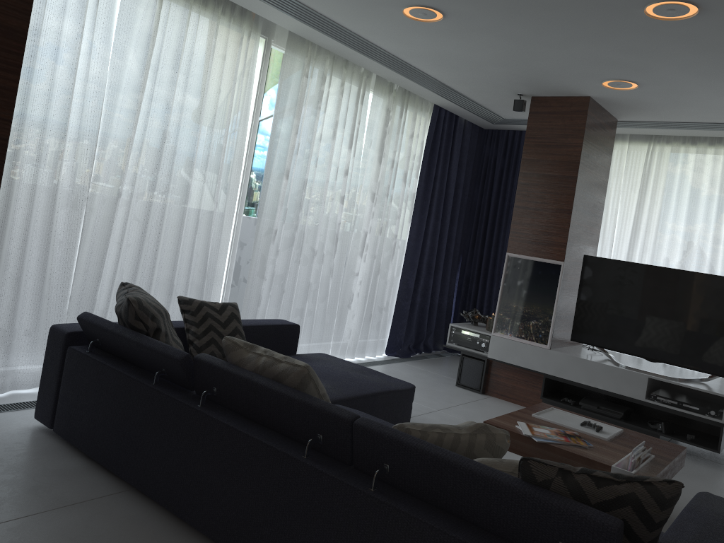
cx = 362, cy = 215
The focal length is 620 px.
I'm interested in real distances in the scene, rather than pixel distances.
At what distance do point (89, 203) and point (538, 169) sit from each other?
11.3ft

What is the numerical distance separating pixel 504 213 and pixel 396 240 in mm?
1493

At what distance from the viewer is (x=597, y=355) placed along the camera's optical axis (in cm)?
507

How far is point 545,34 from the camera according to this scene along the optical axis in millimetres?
3794

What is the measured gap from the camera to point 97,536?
7.11 ft

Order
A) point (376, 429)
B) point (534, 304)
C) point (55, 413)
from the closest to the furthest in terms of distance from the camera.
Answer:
point (376, 429) → point (55, 413) → point (534, 304)

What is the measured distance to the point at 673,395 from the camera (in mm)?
4502

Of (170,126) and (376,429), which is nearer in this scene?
(376,429)

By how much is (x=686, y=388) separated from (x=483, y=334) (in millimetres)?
1587

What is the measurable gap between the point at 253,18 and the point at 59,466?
3040 mm

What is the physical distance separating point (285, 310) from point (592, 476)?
355cm

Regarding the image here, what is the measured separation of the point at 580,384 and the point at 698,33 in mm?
2647

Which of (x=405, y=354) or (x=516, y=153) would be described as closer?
(x=405, y=354)

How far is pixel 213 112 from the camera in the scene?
13.9 feet

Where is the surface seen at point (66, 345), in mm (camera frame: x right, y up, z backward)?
(-1401, -614, -2958)

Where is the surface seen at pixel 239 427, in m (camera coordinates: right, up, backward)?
(-0.43, -0.75, -2.21)

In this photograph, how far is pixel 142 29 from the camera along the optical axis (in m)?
3.80

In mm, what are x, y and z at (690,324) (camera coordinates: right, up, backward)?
(2379, -790, -4524)

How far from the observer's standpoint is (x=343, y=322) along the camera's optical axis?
5.55m

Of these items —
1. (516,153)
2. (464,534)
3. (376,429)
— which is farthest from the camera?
(516,153)

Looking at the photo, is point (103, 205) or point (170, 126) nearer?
point (103, 205)

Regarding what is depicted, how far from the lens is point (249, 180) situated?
481cm

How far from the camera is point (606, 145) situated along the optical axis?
5.46 metres
